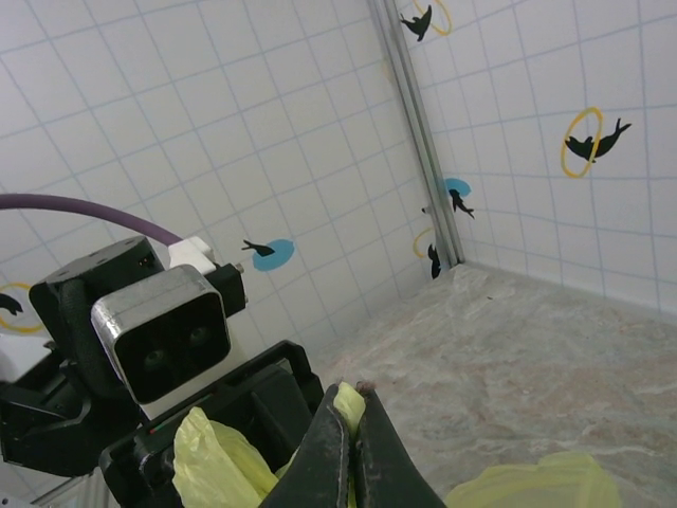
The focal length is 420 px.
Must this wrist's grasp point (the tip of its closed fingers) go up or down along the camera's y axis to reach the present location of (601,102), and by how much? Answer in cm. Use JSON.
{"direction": "up", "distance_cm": 23.3}

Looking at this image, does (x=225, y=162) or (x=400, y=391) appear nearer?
(x=400, y=391)

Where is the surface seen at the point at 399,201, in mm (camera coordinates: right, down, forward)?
(120, -112, 878)

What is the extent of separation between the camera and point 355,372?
68.7cm

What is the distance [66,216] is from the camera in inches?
24.16

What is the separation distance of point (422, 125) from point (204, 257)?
0.734 metres

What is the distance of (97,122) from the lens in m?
0.611

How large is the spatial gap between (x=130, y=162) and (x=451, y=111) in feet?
1.838

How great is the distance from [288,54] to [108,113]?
0.309 meters

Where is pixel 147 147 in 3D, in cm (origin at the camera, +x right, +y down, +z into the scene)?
(-30.7, -16.8, 64.7)

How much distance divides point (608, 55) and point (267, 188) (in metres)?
0.537

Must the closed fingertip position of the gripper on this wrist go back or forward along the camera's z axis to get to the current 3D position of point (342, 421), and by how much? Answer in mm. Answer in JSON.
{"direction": "back", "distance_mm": 21}

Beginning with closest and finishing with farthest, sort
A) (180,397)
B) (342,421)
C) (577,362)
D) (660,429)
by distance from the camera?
(342,421) < (180,397) < (660,429) < (577,362)

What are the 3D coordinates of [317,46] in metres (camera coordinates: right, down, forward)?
(-0.044, -0.374, 0.738)

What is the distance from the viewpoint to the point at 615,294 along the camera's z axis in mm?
648

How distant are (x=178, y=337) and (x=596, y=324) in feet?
2.015

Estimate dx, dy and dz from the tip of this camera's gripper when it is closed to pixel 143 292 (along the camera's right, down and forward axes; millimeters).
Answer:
(-75, -21, 57)

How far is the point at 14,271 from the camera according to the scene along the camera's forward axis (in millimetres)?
597

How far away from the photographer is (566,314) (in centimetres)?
63.0

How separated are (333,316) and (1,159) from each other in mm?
598

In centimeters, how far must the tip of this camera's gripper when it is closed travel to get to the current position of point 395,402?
53.2

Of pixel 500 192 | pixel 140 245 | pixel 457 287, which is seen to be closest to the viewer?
pixel 140 245

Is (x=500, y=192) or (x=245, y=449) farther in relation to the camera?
(x=500, y=192)

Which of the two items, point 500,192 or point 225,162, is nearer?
point 225,162

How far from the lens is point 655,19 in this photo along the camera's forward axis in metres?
0.447

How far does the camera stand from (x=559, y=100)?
1.904 ft

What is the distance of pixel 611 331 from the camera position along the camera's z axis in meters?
0.565
